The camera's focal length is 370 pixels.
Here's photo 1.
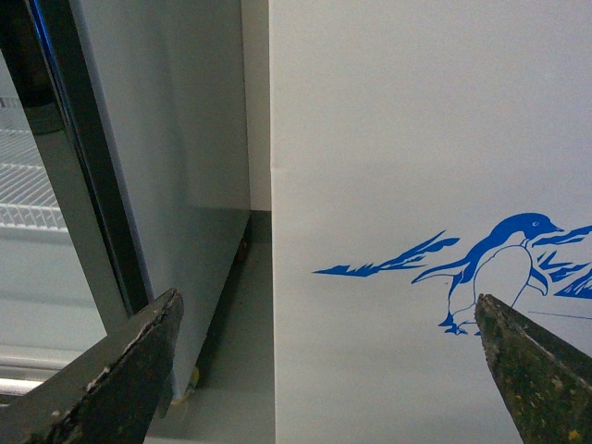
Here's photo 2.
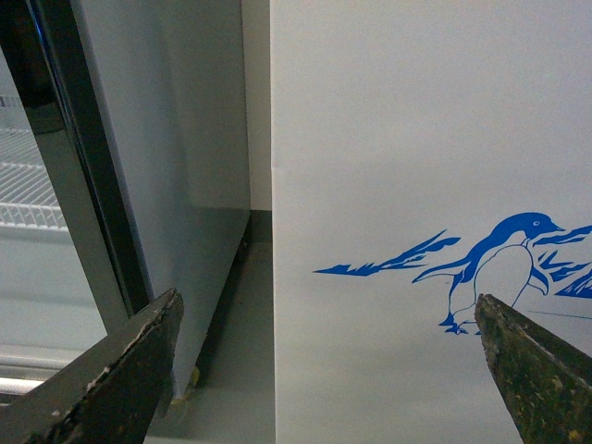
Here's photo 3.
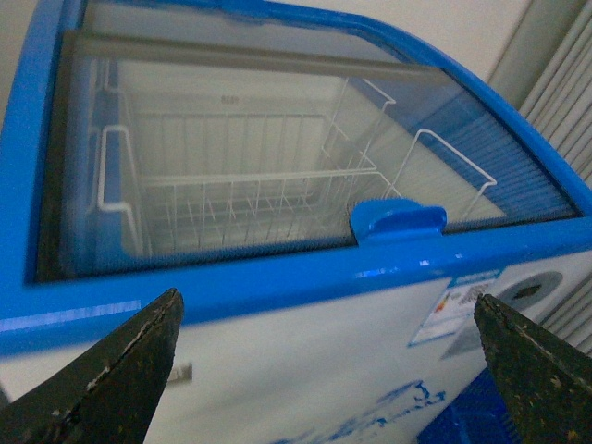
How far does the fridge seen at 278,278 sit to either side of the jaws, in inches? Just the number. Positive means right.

-0.7

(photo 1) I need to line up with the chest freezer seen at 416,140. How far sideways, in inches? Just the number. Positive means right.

2.8

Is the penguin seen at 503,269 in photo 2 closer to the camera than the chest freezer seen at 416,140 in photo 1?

no

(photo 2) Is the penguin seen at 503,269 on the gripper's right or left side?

right

